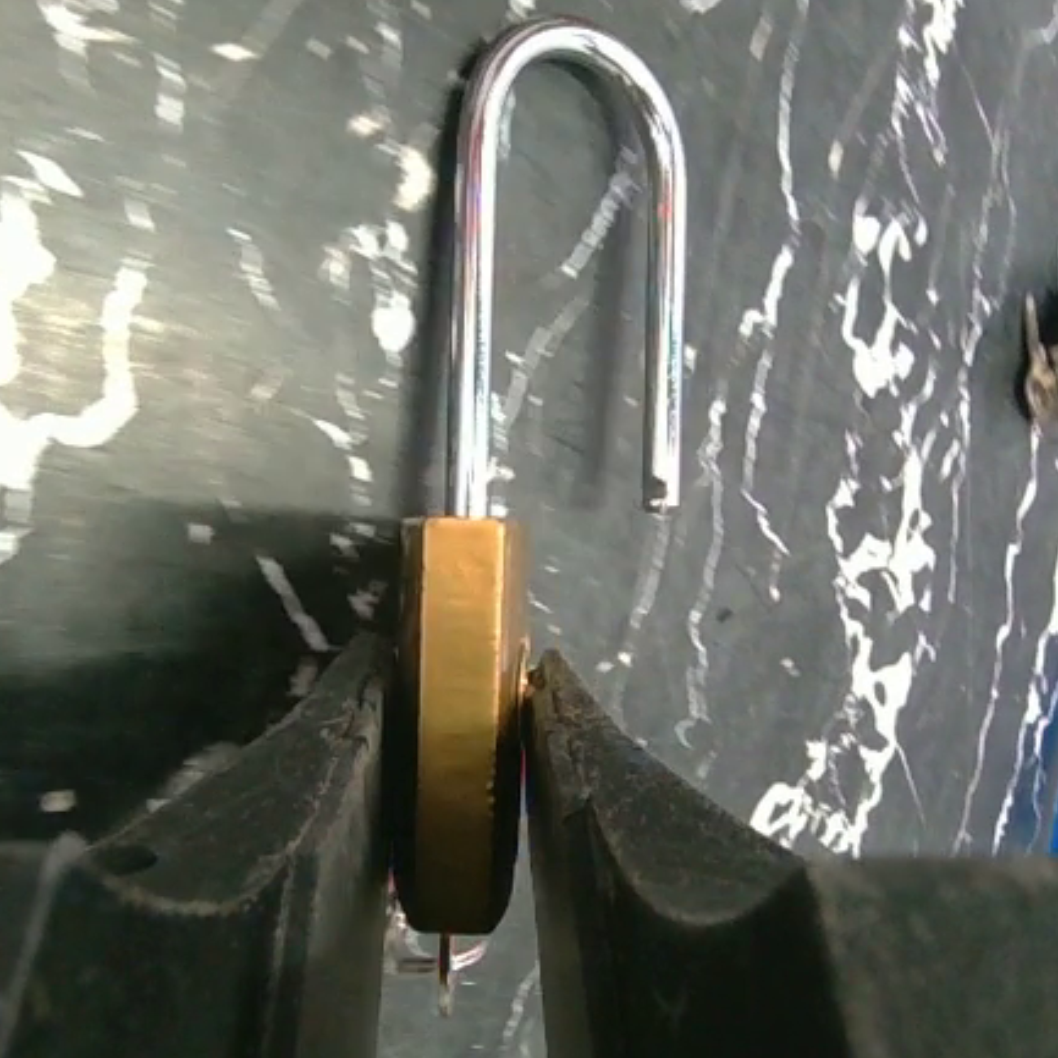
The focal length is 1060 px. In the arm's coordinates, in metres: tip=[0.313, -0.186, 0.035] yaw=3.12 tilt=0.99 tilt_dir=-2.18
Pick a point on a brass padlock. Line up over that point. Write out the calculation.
Brass padlock: at (463, 651)
Going straight down, the gripper lands at: (460, 670)
Gap right in the picture ≈ -0.011 m
Gap up in the picture ≈ 0.007 m
Picture right, in the arm's axes = (cos(yaw), sin(yaw)) = (cos(3.12), sin(3.12)) = (-1.000, 0.022)
Picture up, in the arm's axes = (-sin(yaw), cos(yaw)) = (-0.022, -1.000)
Move = gap right · picture right + gap up · picture up = -0.011 · (-1.000, 0.022) + 0.007 · (-0.022, -1.000) = (0.011, -0.007) m
Goal = tip + move = (0.313, -0.186) + (0.011, -0.007) = (0.324, -0.193) m
Distance to move = √(0.011² + (-0.007)²) = 0.013 m
Lined up before moving (within 0.02 m)? 0.013 < 0.02, so yes
